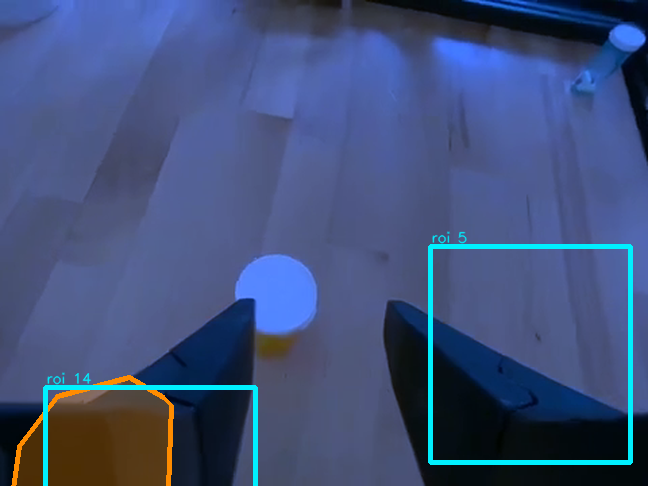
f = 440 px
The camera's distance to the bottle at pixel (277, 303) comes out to 0.239 m.
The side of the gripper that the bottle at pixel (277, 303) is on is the left.
